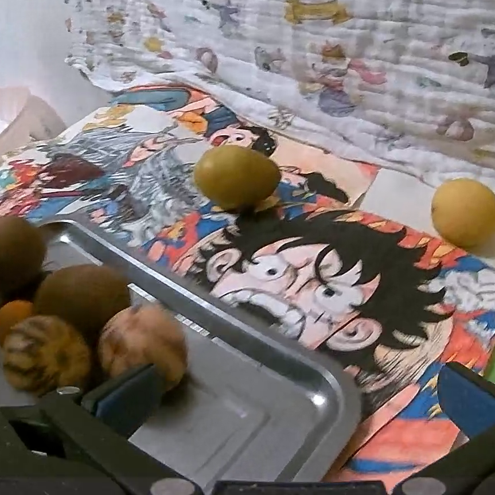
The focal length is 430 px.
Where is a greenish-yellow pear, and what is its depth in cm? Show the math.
Pixel: (236, 177)
Edge pixels: (205, 153), (265, 198)
Apparent span = √((265 − 205)² + (198 − 153)²) = 75 px
Real span ≈ 6.4 cm
Distance = focal length × real span / apparent span = 430 × 6.4 / 75 = 36.7 cm
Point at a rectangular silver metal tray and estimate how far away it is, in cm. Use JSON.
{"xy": [271, 401], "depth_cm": 23.0}
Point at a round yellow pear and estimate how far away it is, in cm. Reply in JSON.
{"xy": [464, 212], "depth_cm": 32.1}
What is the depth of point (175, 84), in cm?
52.5
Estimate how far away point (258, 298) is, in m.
0.291
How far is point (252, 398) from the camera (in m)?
0.231
